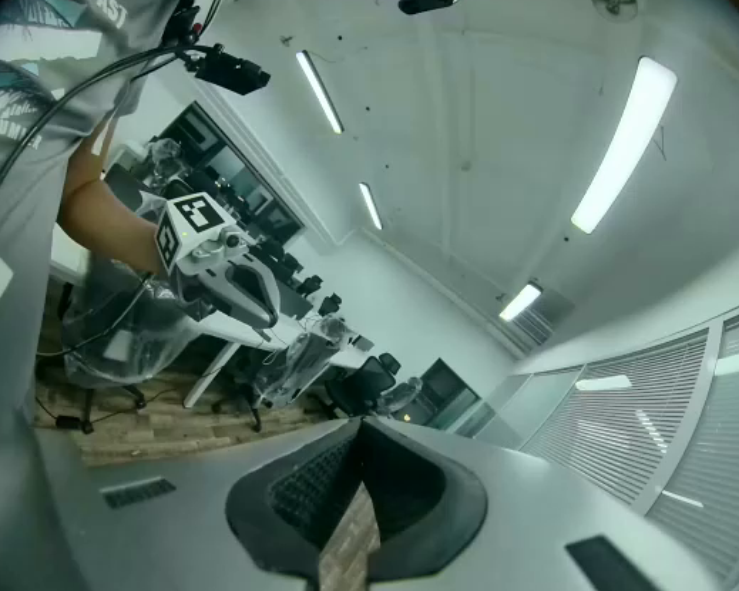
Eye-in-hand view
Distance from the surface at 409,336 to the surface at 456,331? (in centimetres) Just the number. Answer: 106
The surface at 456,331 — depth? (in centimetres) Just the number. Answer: 453
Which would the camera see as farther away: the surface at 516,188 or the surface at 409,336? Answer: surface at 409,336
